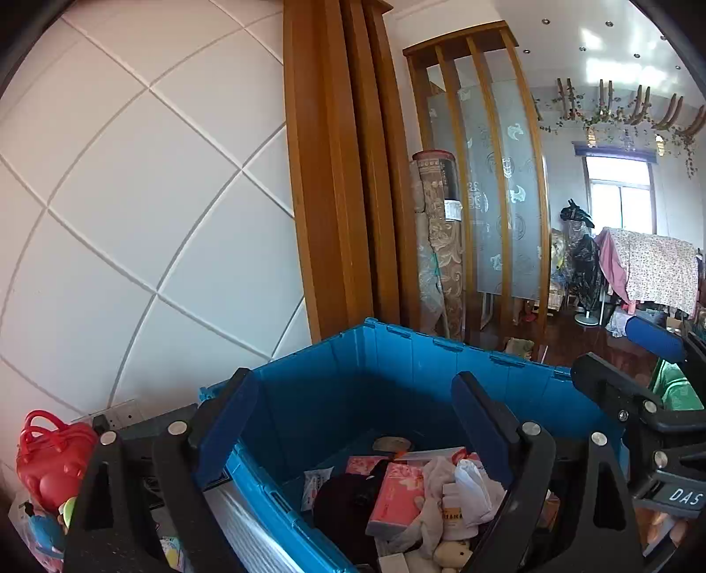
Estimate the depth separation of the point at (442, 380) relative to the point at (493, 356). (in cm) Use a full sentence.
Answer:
With the point at (493, 356) set to zero depth, the point at (442, 380) sits at 8.1 centimetres.
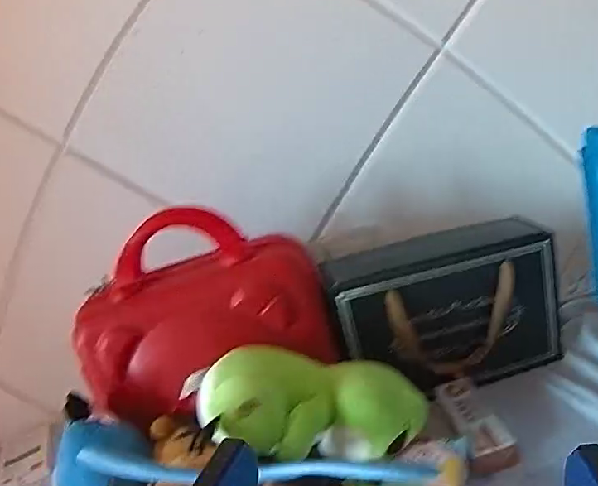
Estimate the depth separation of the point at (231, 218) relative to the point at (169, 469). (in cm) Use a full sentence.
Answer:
With the point at (169, 469) set to zero depth, the point at (231, 218) sits at 42.4 centimetres.
